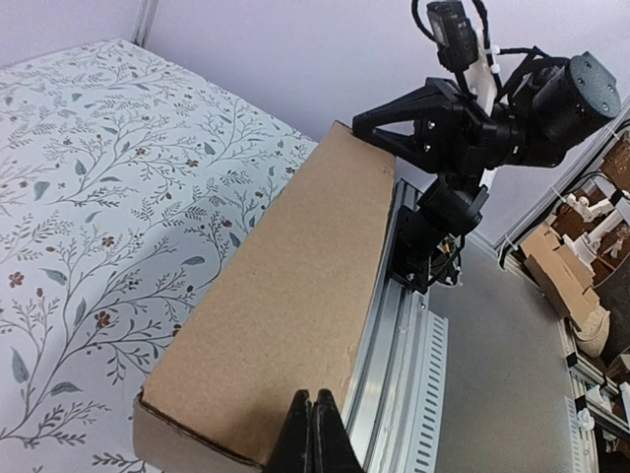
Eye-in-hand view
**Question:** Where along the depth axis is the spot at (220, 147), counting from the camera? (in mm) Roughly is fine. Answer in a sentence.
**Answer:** From where the picture was taken, the spot at (220, 147) is about 493 millimetres away.

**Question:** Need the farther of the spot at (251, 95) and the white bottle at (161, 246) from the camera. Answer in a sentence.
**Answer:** I can't tell, because I don't see any white bottle.

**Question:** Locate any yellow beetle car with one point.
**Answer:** The camera can't see the yellow beetle car from here.

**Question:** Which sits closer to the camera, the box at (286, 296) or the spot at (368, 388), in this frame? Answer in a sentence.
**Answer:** Comparing the box at (286, 296) and the spot at (368, 388), the smaller distance from the camera belongs to the box at (286, 296).

